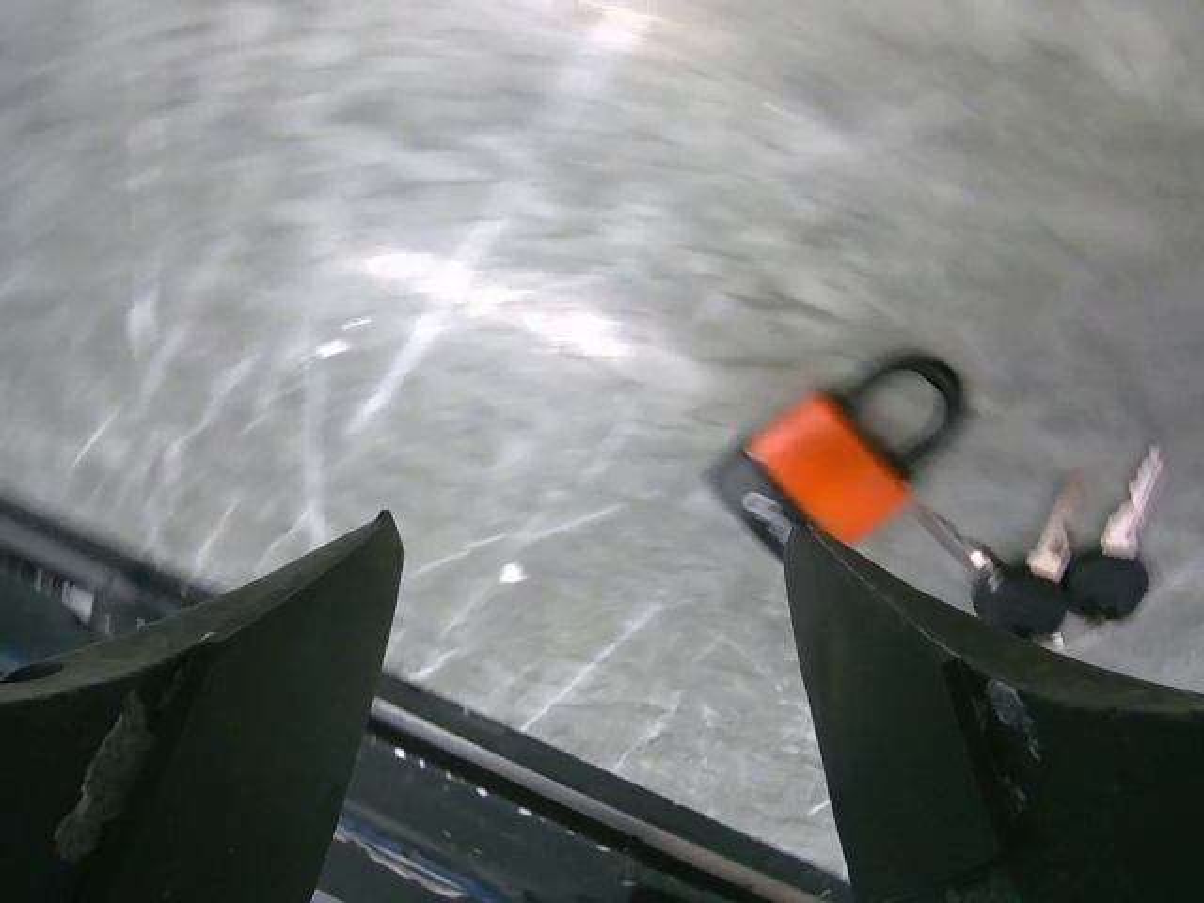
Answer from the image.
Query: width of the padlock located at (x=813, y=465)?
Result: approximately 4.2 centimeters
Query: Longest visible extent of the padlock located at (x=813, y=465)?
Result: approximately 7.4 centimeters
